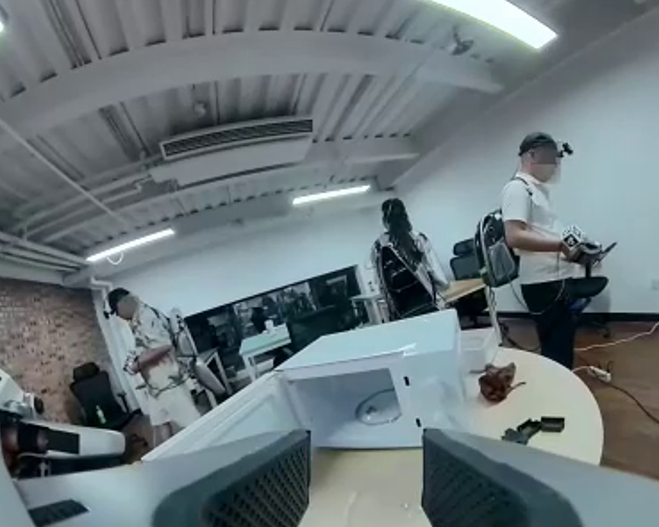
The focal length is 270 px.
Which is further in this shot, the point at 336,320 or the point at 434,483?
the point at 336,320

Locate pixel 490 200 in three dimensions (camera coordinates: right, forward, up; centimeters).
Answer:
(194.0, 295.0, 81.7)

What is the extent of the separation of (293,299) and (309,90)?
10.295ft

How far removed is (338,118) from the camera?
3.085 metres

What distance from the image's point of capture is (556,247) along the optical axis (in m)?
0.924

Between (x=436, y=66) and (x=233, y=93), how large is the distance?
180.0cm

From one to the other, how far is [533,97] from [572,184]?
0.974m

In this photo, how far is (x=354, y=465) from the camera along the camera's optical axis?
531 millimetres

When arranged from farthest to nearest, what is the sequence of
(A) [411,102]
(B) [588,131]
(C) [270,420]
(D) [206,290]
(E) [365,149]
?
(D) [206,290], (E) [365,149], (A) [411,102], (B) [588,131], (C) [270,420]

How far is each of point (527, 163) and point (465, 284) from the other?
5.580 ft

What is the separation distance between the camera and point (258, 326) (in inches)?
172.74

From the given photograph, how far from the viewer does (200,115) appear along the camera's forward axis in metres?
2.256

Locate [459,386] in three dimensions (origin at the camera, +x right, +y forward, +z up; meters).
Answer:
(0.235, 0.420, -0.222)

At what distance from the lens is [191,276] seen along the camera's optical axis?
164.42 inches

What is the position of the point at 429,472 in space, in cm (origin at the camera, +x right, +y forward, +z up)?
(3.7, 7.9, -7.9)

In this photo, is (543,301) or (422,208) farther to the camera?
(422,208)

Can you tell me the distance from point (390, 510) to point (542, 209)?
1.323m

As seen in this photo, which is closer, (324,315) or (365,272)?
(324,315)

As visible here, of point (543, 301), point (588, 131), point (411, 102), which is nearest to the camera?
point (543, 301)

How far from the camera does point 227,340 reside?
4.255 m

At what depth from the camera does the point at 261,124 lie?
8.004 ft

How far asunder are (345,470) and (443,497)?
1.977ft

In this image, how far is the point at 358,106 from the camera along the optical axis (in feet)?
9.466
